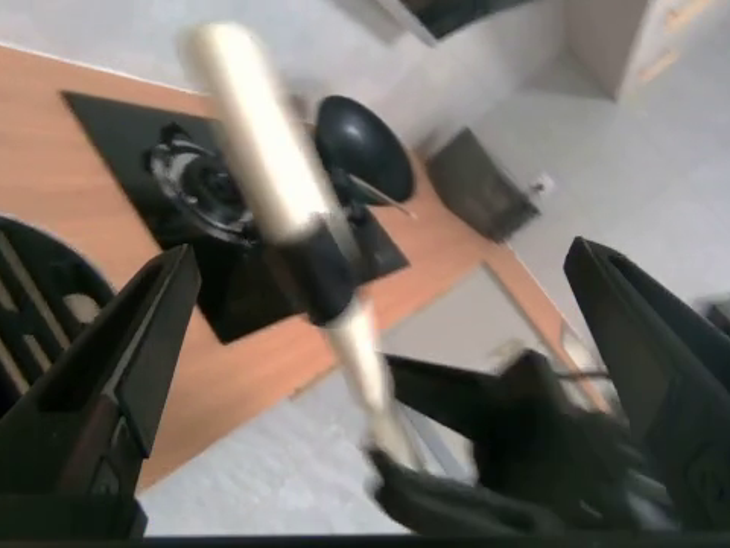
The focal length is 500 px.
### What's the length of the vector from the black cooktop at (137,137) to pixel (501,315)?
3.3 ft

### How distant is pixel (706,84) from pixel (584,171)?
1.5 ft

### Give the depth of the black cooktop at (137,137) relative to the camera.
2.2 ft

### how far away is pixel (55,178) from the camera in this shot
1.7 ft

